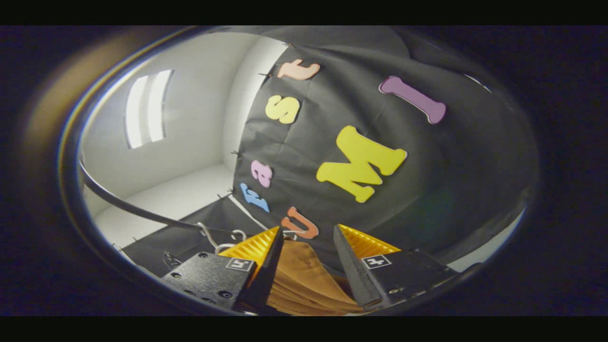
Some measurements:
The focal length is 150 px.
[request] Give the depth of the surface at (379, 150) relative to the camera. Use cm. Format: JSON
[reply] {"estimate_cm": 46.8}
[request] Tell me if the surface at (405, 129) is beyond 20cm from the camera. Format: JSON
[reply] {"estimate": true}
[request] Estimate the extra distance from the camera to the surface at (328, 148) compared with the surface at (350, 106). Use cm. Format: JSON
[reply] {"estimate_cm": 16.7}
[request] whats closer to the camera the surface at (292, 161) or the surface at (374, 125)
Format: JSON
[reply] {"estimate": "surface at (374, 125)"}
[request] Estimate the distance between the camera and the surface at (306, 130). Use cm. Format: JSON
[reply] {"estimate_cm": 59.8}
